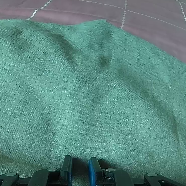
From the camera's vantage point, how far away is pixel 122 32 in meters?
0.264

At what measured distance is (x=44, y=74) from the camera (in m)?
0.198

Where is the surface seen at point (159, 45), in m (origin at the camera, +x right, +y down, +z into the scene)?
(0.114, -0.082, 0.299)

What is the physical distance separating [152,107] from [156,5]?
1.052ft

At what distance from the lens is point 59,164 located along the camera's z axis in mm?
141

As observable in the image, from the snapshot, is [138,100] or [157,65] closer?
[138,100]

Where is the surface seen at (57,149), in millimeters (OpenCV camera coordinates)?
(-29, 47, 150)

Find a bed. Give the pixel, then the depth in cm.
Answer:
[130,0], 38.9 cm

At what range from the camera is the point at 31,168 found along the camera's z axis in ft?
0.425

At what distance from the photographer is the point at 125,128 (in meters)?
0.177

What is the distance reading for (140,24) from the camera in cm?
33.0

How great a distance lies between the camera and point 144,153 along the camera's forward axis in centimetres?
16.1

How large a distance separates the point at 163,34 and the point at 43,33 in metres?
0.221

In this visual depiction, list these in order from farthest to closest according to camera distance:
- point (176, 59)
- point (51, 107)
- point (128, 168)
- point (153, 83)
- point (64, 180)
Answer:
point (176, 59), point (153, 83), point (51, 107), point (128, 168), point (64, 180)

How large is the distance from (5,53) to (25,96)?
2.44 inches

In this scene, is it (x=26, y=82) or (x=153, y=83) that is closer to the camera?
(x=26, y=82)

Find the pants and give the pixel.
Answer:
(54,98)

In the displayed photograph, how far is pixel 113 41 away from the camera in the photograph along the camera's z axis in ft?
0.829

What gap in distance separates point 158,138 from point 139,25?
0.747ft
